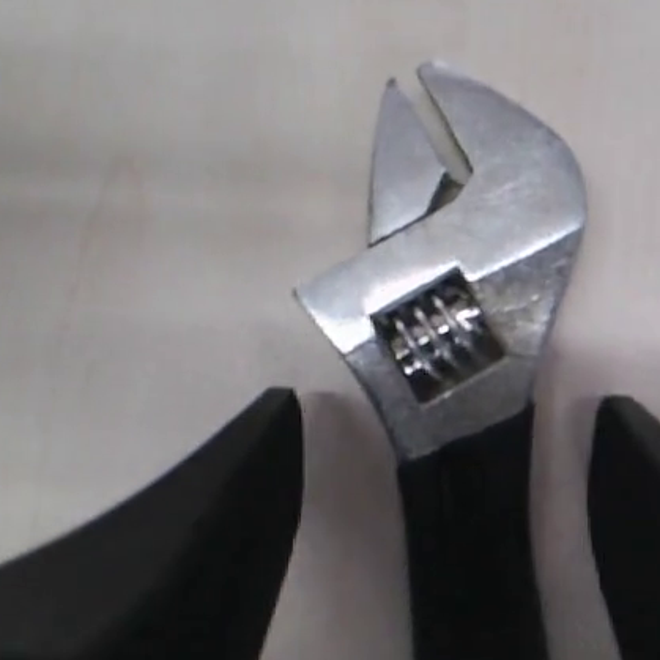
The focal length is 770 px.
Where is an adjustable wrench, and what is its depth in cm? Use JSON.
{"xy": [462, 320], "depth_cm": 12.4}
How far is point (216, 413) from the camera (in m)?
0.128
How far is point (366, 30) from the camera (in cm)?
13.6
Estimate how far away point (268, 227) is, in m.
0.132
